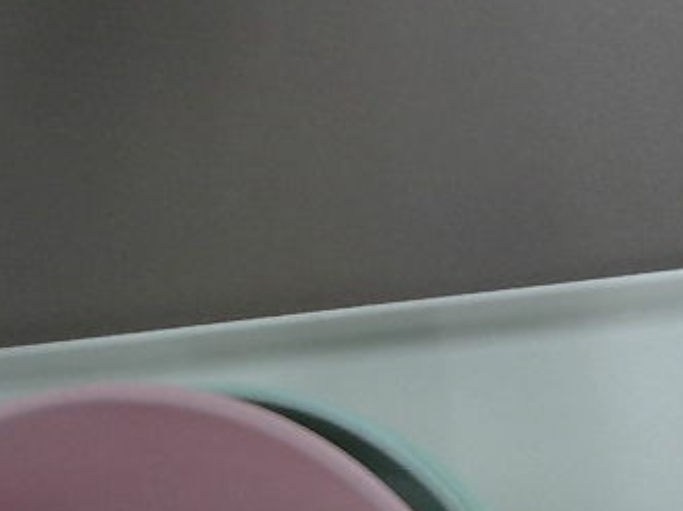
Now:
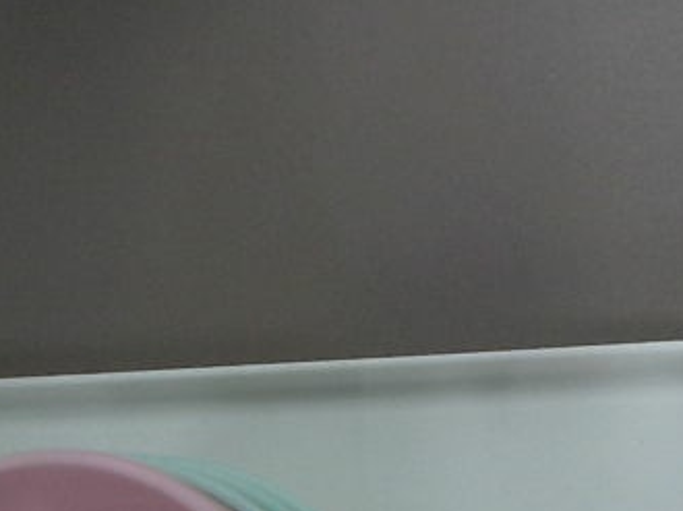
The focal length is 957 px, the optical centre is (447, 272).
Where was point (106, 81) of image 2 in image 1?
[167, 45]
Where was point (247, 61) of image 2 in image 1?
[306, 16]
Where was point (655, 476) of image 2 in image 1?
out of view
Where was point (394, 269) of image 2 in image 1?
[467, 210]
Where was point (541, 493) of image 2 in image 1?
[632, 421]
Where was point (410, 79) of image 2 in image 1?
[471, 23]
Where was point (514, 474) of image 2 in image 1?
[603, 404]
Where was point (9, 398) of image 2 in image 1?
[89, 357]
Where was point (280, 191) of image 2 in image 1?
[348, 140]
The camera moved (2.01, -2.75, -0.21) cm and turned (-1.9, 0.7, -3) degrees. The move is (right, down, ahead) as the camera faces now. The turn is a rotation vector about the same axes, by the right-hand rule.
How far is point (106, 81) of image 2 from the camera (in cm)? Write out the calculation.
Same point in image 1: (167, 45)
Lens distortion: small
With the camera's turn undone = (167, 45) rotated by (1.9, -0.7, 3) degrees = (165, -5)
Parallax in y = -5 - 81 = -86 px
Pixels from centre = -5 - 272 = -277 px
Depth = (focal length * move down - pixels from centre * move ahead) / parallax = (957 * (-2.75) - (-277) * (-0.21)) / (-86) = (-2631.75 - 58.17) / (-86) = -2689.92 / (-86) = 31.3 cm
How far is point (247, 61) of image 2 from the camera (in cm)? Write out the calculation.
Same point in image 1: (306, 16)
Lens distortion: small
With the camera's turn undone = (306, 16) rotated by (1.9, -0.7, 3) degrees = (307, -26)
Parallax in y = -26 - 61 = -87 px
Pixels from centre = -26 - 272 = -298 px
Depth = (focal length * move down - pixels from centre * move ahead) / parallax = (957 * (-2.75) - (-298) * (-0.21)) / (-87) = (-2631.75 - 62.58) / (-87) = -2694.33 / (-87) = 31.0 cm
